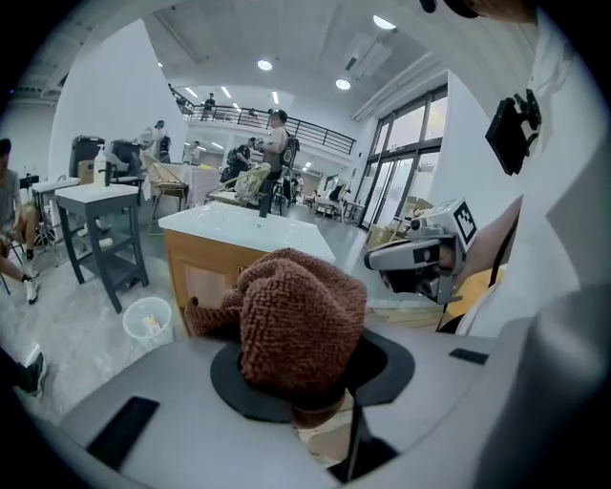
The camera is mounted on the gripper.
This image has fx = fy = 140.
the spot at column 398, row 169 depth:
3347 millimeters
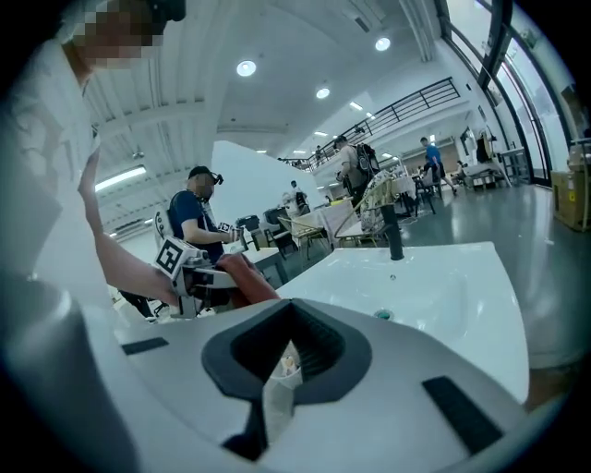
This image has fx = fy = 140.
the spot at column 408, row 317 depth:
194 millimeters
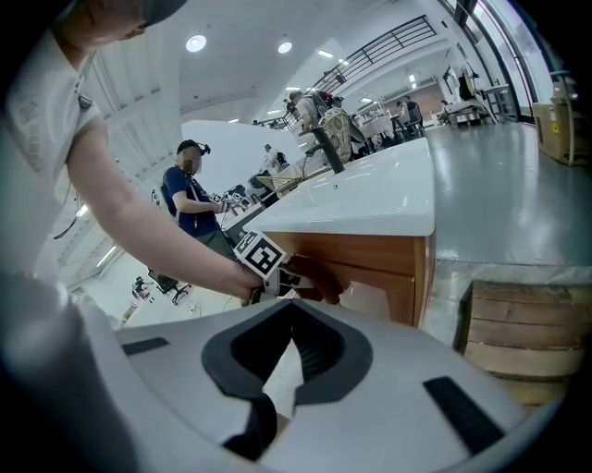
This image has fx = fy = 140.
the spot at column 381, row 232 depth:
138 millimeters
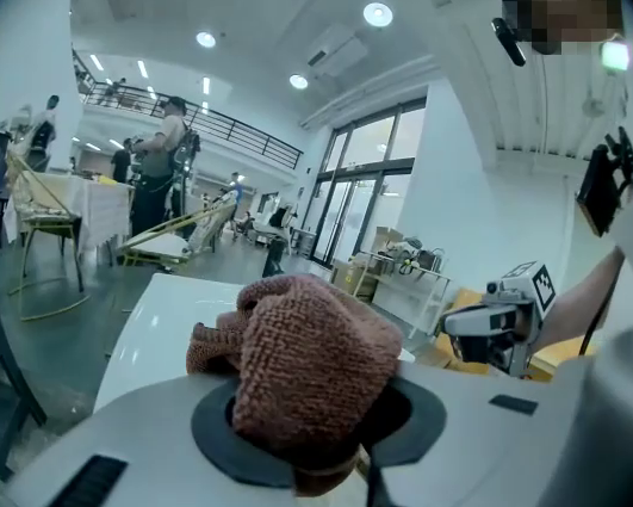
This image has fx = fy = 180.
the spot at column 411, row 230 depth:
2649 millimeters
